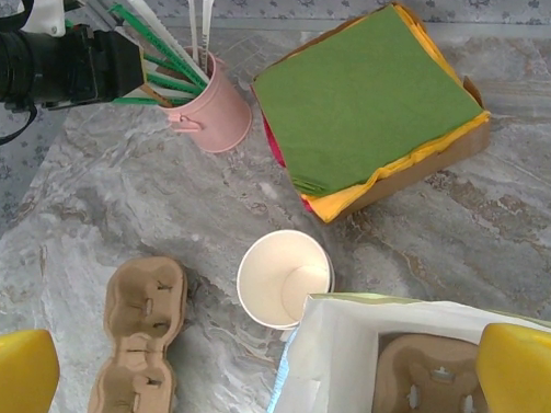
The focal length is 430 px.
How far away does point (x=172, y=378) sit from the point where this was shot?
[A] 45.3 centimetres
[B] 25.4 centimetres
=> A
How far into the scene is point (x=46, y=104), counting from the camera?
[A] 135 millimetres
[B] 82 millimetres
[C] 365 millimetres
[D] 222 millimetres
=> C
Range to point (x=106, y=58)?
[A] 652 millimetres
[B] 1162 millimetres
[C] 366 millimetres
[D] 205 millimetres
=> C
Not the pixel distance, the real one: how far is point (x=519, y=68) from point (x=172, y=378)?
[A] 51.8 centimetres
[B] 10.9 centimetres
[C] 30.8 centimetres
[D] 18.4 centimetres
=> A
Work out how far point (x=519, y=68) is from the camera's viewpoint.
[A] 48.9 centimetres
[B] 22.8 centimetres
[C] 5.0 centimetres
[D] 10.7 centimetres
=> A
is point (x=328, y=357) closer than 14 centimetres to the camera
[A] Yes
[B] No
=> B
